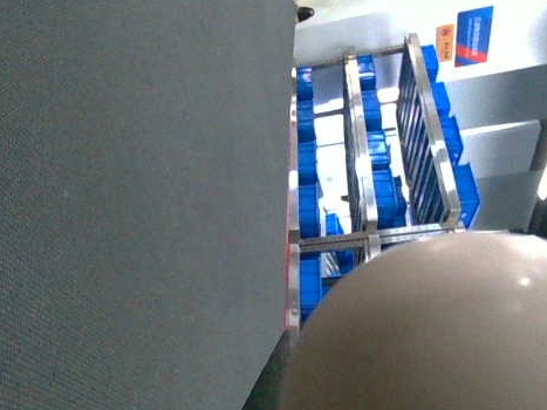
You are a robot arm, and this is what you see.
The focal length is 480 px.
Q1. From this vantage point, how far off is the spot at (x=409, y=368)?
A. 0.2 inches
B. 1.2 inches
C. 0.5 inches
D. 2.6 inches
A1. D

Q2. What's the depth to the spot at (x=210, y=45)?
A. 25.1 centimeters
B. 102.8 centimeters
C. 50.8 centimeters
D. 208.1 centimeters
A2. C

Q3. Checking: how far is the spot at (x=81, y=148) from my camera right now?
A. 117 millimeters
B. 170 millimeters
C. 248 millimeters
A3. C

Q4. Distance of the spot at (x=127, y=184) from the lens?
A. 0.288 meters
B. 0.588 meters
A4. A

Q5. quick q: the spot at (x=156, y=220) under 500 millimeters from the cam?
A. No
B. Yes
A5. B

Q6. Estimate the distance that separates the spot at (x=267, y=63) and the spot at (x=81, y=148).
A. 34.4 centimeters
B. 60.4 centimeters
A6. B

